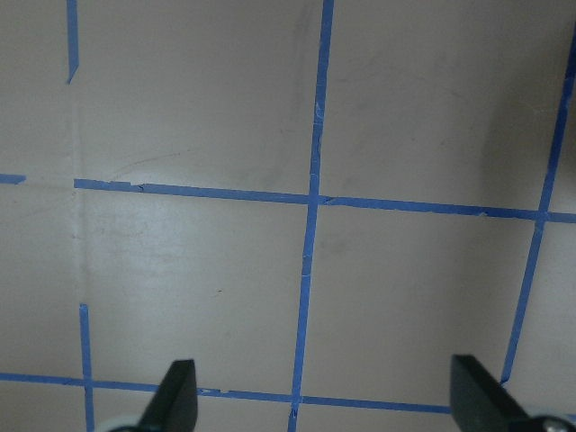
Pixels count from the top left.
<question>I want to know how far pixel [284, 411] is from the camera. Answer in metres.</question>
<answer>around 0.491m</answer>
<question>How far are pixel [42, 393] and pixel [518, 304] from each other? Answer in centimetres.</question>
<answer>around 55.6cm</answer>
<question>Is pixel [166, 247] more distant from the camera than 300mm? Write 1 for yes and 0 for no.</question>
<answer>1</answer>
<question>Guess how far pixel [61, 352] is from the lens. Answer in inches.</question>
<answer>around 18.9in</answer>
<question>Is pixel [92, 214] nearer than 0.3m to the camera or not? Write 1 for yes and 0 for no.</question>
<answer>0</answer>
